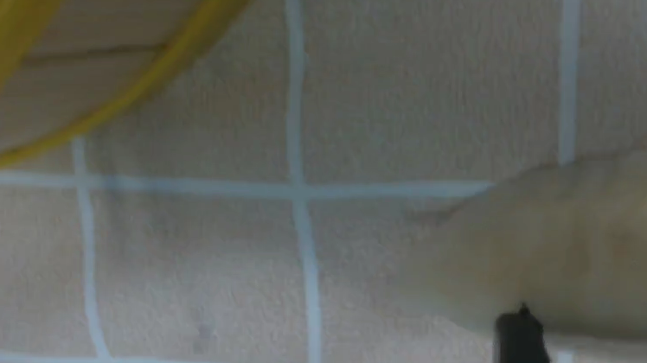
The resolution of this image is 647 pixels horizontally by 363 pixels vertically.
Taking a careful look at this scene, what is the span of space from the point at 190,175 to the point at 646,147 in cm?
8.6

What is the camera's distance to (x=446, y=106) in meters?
0.14

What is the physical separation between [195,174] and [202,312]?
30 millimetres

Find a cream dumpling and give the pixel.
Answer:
(589, 249)

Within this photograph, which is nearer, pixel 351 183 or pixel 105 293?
pixel 351 183

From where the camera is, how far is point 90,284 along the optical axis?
173mm

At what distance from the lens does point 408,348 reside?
0.495 ft

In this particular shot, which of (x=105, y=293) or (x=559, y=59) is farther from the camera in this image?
(x=105, y=293)

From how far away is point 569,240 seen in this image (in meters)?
0.13

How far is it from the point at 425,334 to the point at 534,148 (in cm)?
4.2

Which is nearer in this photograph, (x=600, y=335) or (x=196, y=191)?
(x=600, y=335)

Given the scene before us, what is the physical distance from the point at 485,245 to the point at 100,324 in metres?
0.09

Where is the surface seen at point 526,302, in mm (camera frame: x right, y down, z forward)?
(36, 21, 136)

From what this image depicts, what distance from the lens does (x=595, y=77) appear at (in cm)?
12.7

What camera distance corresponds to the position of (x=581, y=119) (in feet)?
0.43

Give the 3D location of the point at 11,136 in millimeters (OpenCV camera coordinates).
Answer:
(-48, -7, 127)

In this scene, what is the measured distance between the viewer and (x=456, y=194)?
0.460 feet

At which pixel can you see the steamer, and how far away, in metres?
(96,21), 0.109 metres

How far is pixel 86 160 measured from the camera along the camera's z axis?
0.543 feet
